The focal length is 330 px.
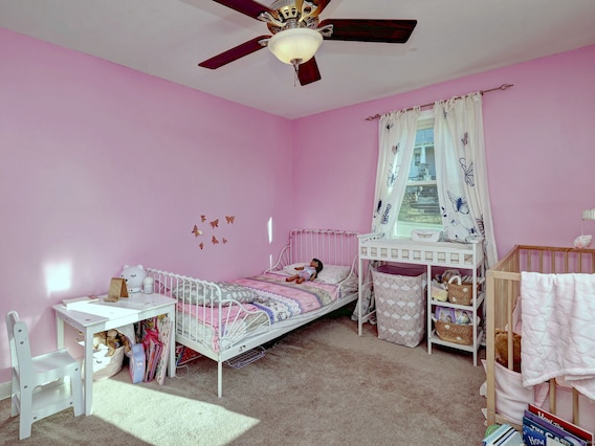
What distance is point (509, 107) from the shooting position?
2909 millimetres

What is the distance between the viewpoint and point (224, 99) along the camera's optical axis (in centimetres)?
366

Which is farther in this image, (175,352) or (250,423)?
(175,352)

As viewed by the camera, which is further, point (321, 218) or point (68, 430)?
point (321, 218)

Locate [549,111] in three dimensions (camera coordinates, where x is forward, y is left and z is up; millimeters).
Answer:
(2729, -2126, 942)

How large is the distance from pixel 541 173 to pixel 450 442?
229cm

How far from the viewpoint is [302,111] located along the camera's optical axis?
4167 mm

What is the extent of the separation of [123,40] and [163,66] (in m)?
0.45

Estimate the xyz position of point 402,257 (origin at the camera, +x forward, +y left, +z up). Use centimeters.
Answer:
(309, -100, -32)

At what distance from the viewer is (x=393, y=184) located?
11.5 ft

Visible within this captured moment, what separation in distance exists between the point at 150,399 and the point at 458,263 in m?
2.60

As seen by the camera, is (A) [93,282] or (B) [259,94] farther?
(B) [259,94]

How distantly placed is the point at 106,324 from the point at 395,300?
2365 mm

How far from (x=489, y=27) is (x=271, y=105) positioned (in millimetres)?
2317

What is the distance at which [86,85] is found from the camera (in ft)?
8.58

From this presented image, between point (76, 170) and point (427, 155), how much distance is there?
326cm

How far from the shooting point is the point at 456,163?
316cm

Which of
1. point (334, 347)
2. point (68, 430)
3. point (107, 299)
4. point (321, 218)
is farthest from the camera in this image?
point (321, 218)

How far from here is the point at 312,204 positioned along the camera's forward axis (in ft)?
14.3

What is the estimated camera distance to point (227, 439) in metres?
1.84

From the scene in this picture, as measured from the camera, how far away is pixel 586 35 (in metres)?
2.37

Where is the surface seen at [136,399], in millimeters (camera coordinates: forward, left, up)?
(2244, 1101, -1208)

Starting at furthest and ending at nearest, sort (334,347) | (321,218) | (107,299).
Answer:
(321,218)
(334,347)
(107,299)
